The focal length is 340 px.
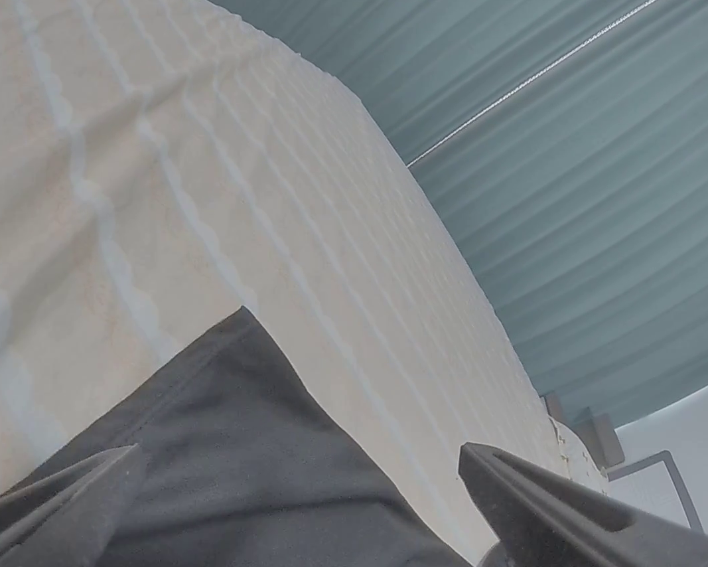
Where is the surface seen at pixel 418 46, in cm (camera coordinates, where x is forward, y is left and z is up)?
(137.1, -31.9, 105.6)

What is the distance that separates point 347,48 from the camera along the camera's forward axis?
1459mm

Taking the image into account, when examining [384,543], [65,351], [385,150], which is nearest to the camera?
[65,351]

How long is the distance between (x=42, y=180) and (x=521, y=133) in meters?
1.62

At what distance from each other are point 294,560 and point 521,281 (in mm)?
1603

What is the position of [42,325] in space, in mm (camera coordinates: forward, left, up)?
(114, 136, -19)

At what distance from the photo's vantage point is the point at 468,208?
1518 mm

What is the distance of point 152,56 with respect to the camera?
28.3 centimetres

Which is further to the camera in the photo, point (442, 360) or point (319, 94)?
point (319, 94)

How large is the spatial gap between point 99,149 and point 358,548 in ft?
1.04

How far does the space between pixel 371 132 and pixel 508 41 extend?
86.3 cm

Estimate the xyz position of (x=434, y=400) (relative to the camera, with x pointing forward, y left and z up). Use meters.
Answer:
(0.424, -0.103, -0.146)

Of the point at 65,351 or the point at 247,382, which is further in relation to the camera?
the point at 247,382

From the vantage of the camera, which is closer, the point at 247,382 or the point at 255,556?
the point at 255,556

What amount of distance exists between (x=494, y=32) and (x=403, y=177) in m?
0.91

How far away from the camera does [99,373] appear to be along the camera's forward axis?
12.9 cm

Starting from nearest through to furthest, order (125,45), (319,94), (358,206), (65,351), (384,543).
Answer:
(65,351)
(384,543)
(125,45)
(358,206)
(319,94)

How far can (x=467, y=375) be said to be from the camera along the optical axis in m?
0.59

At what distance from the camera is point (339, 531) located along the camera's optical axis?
19.1cm

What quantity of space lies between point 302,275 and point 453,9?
1620 mm

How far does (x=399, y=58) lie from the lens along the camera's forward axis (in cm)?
141.1

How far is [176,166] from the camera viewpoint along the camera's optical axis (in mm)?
235

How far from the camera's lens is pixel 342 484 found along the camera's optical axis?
212mm
